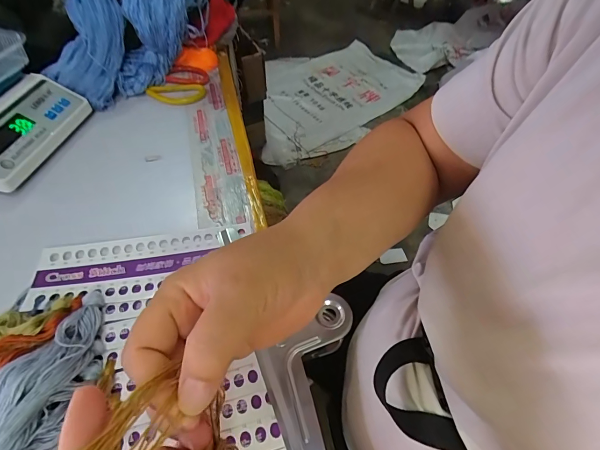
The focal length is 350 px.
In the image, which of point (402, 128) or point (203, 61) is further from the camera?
point (203, 61)

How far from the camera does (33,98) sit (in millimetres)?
505

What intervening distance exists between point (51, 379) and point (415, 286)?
0.34 metres

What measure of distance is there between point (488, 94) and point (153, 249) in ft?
1.24

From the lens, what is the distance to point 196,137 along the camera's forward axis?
1.800ft

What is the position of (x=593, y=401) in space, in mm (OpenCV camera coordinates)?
(133, 80, 160)

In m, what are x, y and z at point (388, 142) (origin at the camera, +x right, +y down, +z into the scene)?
(0.081, -0.076, 0.324)

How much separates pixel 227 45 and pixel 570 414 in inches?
29.96

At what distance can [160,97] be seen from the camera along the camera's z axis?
1.974ft

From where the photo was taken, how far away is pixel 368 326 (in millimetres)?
366

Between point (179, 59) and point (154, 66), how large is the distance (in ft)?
0.18

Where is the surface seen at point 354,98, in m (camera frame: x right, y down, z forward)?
(0.256, -0.589, 1.641)

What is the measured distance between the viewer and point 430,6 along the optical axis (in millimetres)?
2029

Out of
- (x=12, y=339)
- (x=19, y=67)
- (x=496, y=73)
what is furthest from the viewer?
(x=19, y=67)

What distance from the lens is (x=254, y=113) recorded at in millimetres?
1268

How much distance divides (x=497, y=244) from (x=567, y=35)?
0.430 feet

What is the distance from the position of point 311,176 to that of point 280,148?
17.4cm

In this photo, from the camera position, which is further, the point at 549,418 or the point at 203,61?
the point at 203,61

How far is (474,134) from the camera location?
0.890 feet

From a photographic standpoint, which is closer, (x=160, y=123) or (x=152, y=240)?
(x=152, y=240)

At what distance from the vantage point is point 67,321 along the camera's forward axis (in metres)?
0.33

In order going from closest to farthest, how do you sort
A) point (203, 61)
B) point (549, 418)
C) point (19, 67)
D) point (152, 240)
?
point (549, 418) < point (152, 240) < point (19, 67) < point (203, 61)

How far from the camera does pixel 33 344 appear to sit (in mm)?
330
